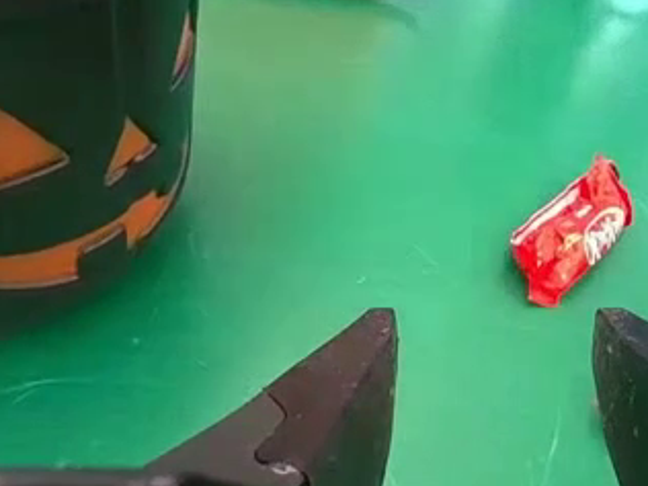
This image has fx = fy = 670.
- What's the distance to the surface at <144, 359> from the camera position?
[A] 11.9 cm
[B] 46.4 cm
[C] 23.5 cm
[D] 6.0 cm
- [C] 23.5 cm
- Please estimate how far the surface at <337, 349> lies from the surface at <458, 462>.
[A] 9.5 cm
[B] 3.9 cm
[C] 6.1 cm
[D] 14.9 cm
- [D] 14.9 cm
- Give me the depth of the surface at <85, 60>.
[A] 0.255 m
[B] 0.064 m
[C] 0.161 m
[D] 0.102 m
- [C] 0.161 m
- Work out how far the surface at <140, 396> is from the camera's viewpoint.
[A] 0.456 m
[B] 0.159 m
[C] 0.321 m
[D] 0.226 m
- [D] 0.226 m
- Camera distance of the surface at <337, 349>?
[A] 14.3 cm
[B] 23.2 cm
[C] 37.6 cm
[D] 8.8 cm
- [D] 8.8 cm
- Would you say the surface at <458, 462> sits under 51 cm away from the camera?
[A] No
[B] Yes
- [B] Yes
